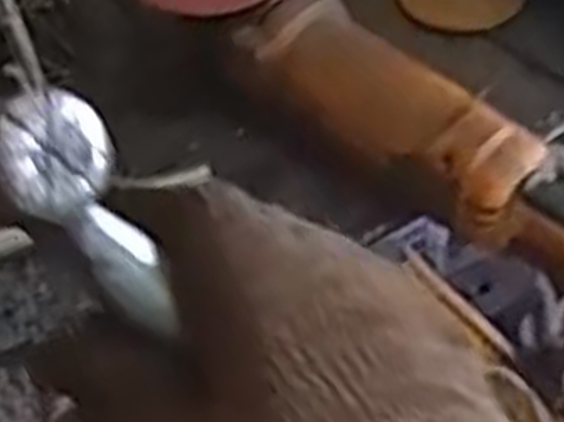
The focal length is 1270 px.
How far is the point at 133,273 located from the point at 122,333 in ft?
0.076

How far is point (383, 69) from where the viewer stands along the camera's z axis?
2.249ft

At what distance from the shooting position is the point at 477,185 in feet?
2.019

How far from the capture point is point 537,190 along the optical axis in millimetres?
612

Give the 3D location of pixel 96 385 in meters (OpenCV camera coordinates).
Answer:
(-0.050, 0.047, 0.346)

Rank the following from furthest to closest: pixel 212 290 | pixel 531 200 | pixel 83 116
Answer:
pixel 531 200
pixel 212 290
pixel 83 116

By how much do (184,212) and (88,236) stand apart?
30 mm

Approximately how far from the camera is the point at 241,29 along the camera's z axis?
0.673m

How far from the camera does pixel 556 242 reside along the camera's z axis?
0.619 m

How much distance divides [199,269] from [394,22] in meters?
0.483

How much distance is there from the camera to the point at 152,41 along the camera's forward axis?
73.3 cm

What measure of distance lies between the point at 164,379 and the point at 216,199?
0.050 meters

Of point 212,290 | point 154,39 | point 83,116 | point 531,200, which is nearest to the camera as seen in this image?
point 83,116

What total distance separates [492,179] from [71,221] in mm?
338

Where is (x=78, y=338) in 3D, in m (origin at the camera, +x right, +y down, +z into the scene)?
(-0.056, 0.035, 0.348)

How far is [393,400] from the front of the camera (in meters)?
0.312

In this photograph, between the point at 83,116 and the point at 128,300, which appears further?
the point at 128,300

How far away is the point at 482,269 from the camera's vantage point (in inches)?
64.77

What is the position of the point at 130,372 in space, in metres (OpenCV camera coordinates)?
(-0.041, 0.043, 0.342)

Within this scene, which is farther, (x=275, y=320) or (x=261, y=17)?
(x=261, y=17)

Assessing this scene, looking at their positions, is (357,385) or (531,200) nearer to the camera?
(357,385)

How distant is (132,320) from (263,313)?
0.040 metres

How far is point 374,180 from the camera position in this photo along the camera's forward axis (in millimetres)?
697
